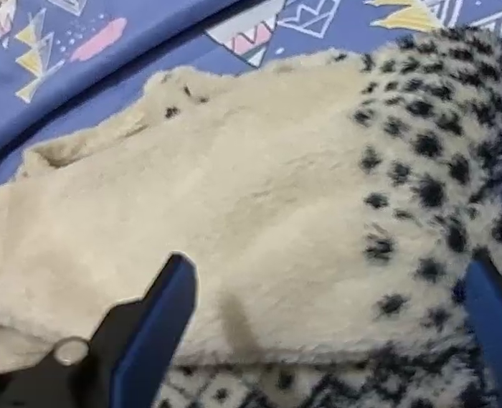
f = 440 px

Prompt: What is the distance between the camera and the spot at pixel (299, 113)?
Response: approximately 17.8cm

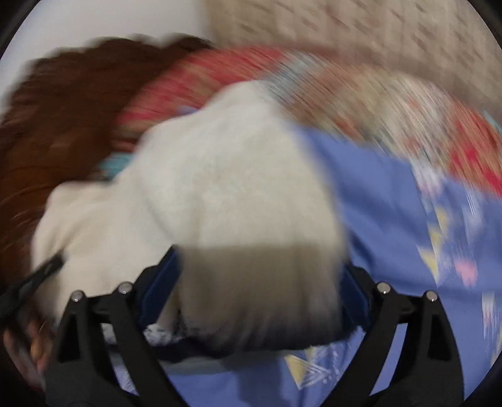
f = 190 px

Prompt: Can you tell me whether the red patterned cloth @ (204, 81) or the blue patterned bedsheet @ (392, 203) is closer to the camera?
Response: the blue patterned bedsheet

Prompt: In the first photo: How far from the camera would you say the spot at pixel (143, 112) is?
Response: approximately 31.0cm

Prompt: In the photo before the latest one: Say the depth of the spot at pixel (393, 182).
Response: approximately 13.6cm

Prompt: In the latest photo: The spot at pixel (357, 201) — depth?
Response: approximately 30.5cm

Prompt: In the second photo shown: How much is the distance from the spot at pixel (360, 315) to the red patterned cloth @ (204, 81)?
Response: approximately 53.6cm

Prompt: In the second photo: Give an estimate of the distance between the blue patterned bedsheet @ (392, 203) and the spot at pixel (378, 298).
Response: approximately 28.6cm

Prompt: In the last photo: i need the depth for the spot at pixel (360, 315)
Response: approximately 7.1cm

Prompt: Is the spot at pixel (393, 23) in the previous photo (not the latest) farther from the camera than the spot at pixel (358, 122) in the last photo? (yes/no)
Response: no

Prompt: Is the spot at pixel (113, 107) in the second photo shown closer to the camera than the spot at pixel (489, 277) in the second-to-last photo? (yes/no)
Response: no

